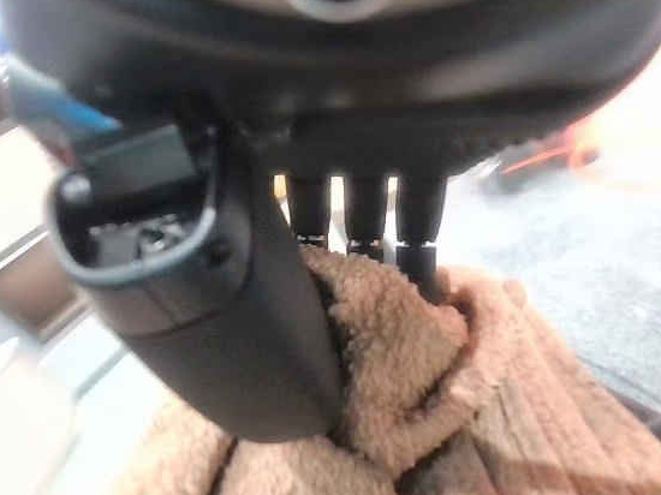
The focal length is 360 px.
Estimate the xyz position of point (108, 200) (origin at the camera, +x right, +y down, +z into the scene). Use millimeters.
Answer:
(-37, -8, 62)

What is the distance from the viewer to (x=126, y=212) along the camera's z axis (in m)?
0.06

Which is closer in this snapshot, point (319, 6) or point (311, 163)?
point (319, 6)

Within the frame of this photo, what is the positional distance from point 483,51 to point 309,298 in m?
0.06

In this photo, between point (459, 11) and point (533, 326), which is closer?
point (459, 11)

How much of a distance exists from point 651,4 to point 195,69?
0.198ft

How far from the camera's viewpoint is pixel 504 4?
1.77 inches

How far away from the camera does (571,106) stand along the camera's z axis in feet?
0.19

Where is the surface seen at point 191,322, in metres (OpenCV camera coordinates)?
(-0.025, 0.013, 0.064)

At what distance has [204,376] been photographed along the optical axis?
0.07 m

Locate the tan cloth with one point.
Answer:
(456, 446)

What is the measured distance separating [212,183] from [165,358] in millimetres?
35

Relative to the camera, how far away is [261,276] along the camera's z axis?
68mm

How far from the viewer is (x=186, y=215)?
0.06m

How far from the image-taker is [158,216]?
0.06 metres

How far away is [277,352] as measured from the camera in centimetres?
7.6
